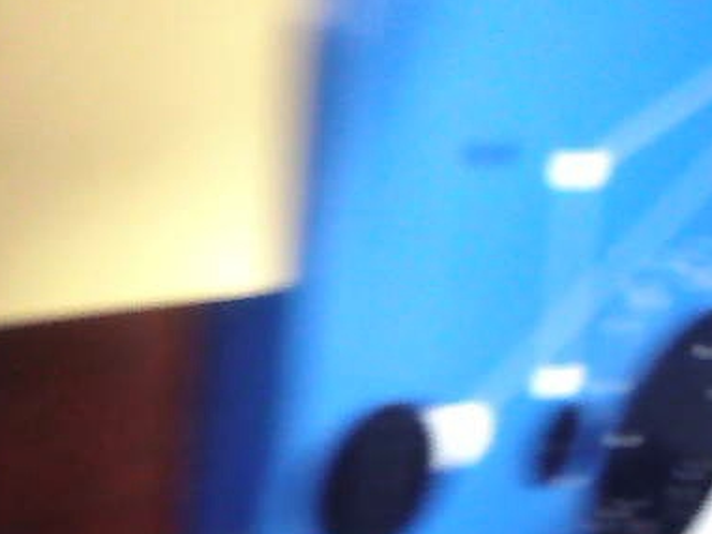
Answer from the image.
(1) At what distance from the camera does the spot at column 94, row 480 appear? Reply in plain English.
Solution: 6.7 cm or so.
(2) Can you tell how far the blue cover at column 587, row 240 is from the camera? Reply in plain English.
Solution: Maybe 6.7 cm.
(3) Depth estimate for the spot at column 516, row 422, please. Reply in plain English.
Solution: Maybe 6.8 cm.
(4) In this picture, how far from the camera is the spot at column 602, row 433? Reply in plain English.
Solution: 7.6 cm from the camera.
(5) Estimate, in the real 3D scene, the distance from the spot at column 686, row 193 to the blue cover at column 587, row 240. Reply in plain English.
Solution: Close to 1.3 cm.
